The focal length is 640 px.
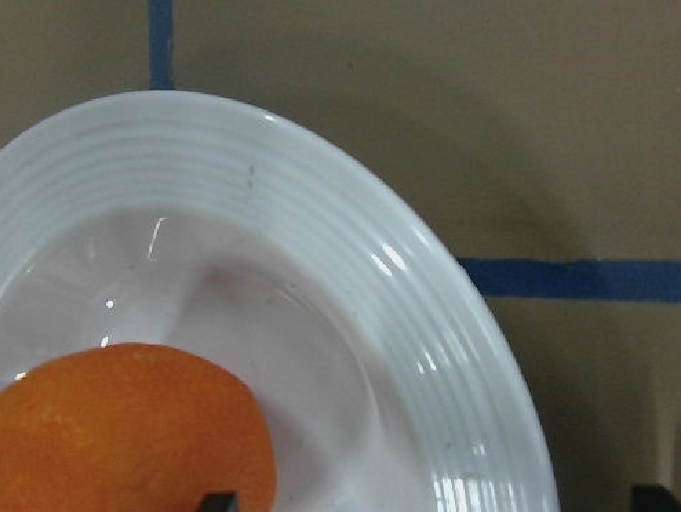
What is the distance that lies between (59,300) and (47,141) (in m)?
0.050

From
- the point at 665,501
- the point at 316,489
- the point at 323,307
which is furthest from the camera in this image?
the point at 316,489

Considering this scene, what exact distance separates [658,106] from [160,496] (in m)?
0.142

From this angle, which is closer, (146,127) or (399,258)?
(399,258)

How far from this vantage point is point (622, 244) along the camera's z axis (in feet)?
0.487

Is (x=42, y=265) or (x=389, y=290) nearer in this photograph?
(x=389, y=290)

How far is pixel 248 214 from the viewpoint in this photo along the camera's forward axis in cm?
16.2

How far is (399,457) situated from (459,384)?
0.033m

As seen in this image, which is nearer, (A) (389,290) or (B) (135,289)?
(A) (389,290)

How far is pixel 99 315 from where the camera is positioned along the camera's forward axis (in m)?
0.206

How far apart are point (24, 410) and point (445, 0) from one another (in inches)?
5.61

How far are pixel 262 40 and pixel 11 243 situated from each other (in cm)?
9.8

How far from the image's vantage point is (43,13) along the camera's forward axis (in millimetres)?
234

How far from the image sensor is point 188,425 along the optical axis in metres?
0.152

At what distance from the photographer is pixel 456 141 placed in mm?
166

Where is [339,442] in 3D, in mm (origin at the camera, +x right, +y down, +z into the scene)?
(0, 52, 179)

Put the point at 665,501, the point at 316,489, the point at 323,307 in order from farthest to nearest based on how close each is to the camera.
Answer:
1. the point at 316,489
2. the point at 323,307
3. the point at 665,501

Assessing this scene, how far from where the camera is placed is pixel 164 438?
0.483ft

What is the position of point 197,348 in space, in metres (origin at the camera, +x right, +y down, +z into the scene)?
(-0.043, 0.028, 0.198)

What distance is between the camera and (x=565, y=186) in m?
0.154

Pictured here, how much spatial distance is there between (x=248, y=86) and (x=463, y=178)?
0.239 ft

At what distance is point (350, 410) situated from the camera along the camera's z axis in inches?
6.83

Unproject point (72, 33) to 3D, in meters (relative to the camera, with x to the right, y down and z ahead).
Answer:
(-0.092, -0.076, 0.228)
